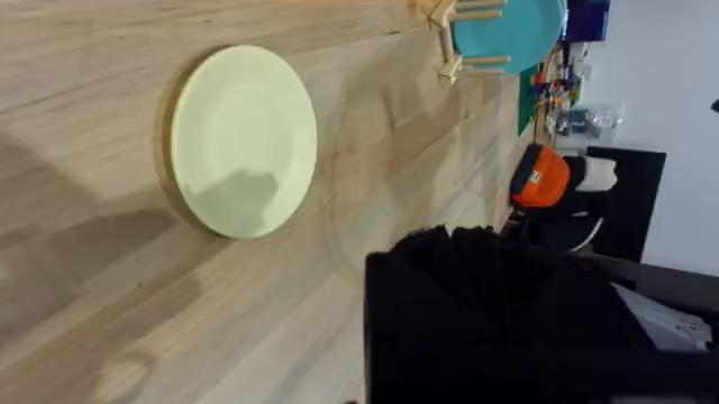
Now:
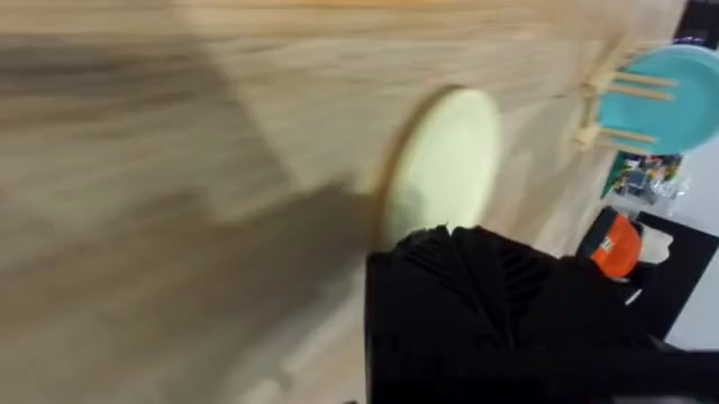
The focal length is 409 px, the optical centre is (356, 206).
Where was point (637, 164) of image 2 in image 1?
[544, 95]
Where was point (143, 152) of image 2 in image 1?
out of view
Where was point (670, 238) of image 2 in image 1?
[613, 163]
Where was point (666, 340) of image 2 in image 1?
[642, 261]
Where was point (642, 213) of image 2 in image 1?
[589, 148]
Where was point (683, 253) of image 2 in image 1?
[631, 174]
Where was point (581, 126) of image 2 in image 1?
[444, 60]
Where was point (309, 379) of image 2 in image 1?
[140, 318]
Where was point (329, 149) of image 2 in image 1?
[60, 89]
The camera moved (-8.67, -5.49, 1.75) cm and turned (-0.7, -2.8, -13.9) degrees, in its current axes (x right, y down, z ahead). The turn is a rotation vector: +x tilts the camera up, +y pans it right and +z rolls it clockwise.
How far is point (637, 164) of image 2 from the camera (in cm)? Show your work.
Same point in image 1: (544, 95)
Lens distortion: small
Corrected for the turn = (544, 95) rotated by (0.7, 2.8, 13.9) degrees = (592, 139)
Shift in x = 592 - 637 = -45 px
Pixels from centre = 592 - 356 = 236 px
Depth = (focal length · move right - pixels from centre · move ahead) / shift = (409 · (-8.67) - 236 · 1.75) / (-45) = (-3546.03 - 413) / (-45) = -3959.03 / (-45) = 88.0 cm
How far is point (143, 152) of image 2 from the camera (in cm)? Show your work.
Same point in image 1: out of view, so can't triangulate
Estimated depth ≈ 10.1 cm
